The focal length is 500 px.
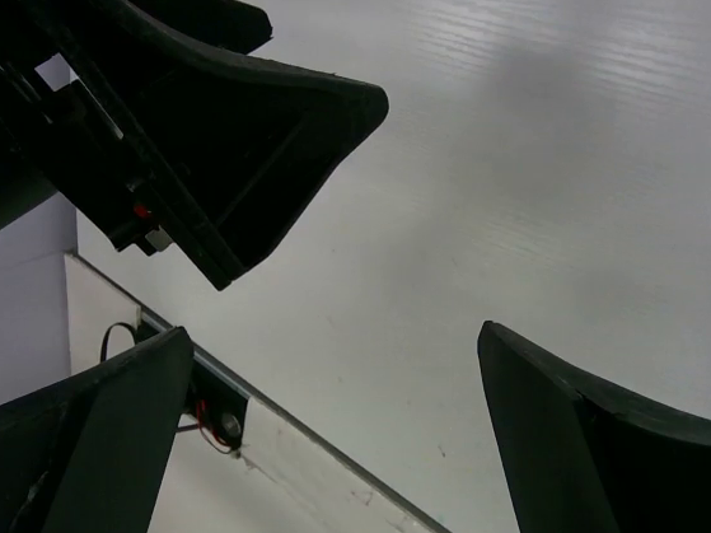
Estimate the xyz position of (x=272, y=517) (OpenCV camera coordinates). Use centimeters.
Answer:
(-9.7, 29.3, 58.2)

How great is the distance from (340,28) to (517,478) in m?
0.334

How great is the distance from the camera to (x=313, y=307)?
1.481ft

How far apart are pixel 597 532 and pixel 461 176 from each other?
27.6 cm

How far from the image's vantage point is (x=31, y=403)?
3.44 inches

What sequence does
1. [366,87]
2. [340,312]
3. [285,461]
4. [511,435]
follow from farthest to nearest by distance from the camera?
[285,461] → [340,312] → [366,87] → [511,435]

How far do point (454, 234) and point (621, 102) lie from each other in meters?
0.127

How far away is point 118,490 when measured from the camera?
3.98 inches

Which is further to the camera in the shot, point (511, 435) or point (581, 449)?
point (511, 435)

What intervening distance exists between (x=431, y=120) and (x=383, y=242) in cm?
9.8

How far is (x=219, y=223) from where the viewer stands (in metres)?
0.138

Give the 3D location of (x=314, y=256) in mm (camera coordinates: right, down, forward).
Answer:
(-35, -9, 434)

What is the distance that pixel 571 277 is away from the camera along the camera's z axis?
0.306 m

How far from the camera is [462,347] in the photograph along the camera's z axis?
366mm

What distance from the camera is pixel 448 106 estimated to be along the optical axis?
0.326 meters

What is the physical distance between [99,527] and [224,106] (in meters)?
0.098

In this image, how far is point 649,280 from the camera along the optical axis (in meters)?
0.279

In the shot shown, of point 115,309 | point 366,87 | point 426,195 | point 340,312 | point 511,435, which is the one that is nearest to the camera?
point 511,435

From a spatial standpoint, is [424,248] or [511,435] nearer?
[511,435]

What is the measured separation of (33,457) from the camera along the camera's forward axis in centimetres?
7.4

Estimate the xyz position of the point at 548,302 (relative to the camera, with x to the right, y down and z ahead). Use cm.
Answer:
(12.2, 2.2, 31.8)

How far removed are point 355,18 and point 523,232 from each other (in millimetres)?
189

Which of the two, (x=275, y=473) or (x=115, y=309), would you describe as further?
(x=115, y=309)
